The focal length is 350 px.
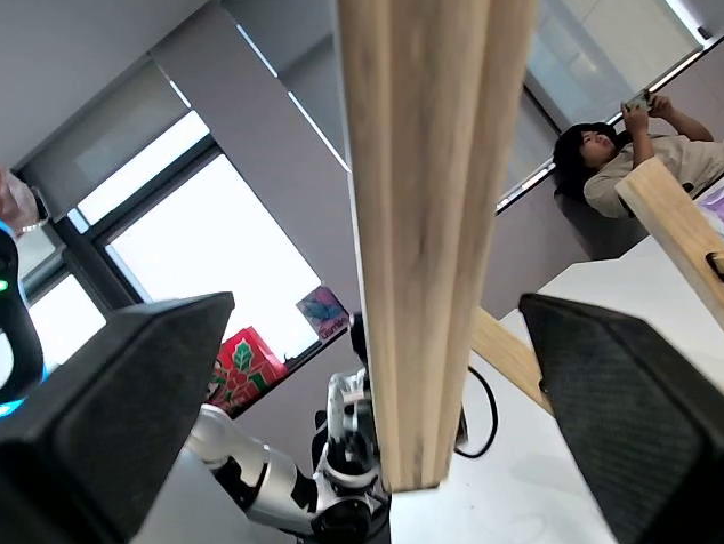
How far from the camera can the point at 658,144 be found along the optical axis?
4.455 feet

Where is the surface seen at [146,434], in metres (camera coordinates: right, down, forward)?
(-0.038, 0.028, 0.060)

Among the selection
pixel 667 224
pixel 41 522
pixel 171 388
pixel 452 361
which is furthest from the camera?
pixel 667 224

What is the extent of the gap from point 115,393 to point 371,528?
458mm

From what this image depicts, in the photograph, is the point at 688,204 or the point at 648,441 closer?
the point at 648,441

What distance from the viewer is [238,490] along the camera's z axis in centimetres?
35.7

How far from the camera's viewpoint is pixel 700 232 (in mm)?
253

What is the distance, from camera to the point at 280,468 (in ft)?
1.282

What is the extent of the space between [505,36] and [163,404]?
0.083 metres

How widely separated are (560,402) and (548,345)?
13mm

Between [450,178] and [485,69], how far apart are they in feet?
0.056

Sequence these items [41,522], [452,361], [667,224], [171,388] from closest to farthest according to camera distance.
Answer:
[41,522] < [171,388] < [452,361] < [667,224]

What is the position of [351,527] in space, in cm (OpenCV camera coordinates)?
(-1.3, 29.8, 39.1)

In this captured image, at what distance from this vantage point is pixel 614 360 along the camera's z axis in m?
0.060

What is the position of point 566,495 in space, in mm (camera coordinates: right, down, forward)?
(218, 238, 355)

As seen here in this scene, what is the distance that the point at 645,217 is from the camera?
277 mm

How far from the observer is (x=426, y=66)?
53 mm

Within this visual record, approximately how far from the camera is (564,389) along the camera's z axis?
0.075 metres

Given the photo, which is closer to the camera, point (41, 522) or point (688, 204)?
point (41, 522)

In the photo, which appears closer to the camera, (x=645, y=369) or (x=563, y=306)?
(x=645, y=369)

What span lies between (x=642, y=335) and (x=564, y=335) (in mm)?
16

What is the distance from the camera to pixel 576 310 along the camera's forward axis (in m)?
0.073
